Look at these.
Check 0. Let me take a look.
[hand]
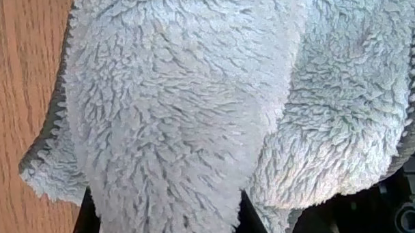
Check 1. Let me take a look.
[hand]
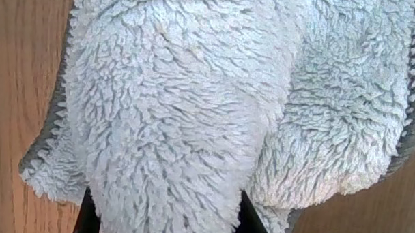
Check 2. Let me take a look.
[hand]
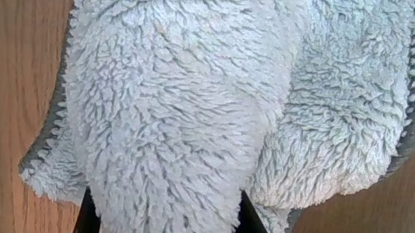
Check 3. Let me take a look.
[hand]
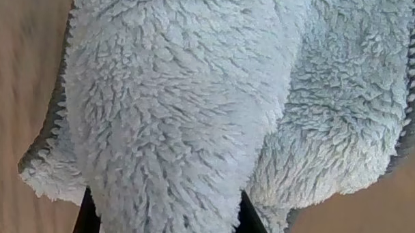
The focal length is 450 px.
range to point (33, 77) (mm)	148
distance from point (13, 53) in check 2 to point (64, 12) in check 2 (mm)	65
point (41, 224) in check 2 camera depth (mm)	485
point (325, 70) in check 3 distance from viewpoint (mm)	122
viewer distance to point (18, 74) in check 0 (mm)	428
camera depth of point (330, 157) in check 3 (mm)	118
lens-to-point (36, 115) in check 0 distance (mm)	457
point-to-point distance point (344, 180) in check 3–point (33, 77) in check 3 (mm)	102
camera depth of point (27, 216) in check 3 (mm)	169
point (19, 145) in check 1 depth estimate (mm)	455
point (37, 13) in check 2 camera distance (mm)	422
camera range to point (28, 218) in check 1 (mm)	479
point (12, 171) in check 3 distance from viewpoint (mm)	161
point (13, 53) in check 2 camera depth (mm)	427
